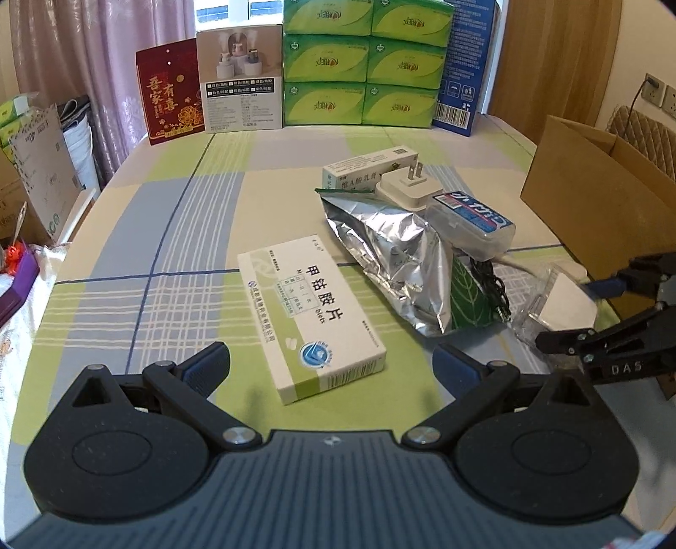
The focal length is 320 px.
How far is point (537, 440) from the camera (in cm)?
5.0
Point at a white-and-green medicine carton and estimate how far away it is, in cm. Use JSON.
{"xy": [320, 342], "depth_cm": 19.0}
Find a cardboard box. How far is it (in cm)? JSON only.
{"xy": [240, 61], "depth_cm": 38.3}
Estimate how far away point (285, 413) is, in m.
0.18
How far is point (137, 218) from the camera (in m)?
0.30
